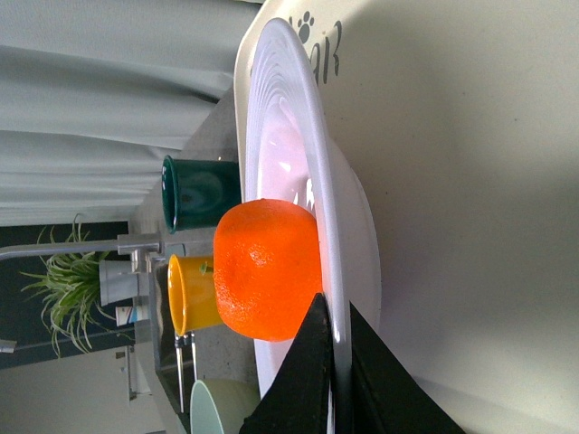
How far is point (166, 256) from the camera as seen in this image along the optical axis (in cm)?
78.6

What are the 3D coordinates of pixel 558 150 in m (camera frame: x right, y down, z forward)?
(0.080, -0.021, 0.107)

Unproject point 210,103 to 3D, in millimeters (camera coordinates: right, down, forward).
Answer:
(-102, -151, 459)

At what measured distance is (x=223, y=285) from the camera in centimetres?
16.3

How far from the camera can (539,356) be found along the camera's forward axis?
115 mm

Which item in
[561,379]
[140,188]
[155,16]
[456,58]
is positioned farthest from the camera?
[140,188]

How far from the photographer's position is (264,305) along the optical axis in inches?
6.13

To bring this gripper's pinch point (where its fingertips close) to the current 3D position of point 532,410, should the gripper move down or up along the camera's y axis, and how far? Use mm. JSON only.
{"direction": "down", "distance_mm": 40}

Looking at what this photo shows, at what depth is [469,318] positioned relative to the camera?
13.6cm

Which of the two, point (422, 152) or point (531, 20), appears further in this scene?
point (422, 152)

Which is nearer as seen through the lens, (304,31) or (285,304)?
(285,304)

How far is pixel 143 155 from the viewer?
0.64 meters

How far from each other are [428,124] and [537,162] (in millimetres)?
46

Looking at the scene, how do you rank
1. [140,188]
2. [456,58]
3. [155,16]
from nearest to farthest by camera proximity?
[456,58], [155,16], [140,188]

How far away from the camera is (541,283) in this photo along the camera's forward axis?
0.371 feet

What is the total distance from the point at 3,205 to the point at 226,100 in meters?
0.89

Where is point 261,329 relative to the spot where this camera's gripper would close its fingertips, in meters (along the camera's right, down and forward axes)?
(-0.021, 0.026, 0.060)

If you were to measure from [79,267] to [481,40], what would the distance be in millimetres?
1468

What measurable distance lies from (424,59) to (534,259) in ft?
0.29

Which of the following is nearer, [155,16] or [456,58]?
[456,58]

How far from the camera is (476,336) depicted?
0.441 ft

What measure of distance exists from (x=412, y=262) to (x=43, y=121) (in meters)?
0.46

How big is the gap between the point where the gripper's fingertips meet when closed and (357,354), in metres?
0.03

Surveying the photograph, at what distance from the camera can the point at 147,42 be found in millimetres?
286

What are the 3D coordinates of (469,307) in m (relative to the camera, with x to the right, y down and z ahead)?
(0.068, 0.033, 0.136)

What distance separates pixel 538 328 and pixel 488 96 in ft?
0.26

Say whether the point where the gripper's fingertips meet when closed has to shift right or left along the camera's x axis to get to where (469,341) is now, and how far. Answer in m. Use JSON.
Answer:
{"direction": "right", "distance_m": 0.061}
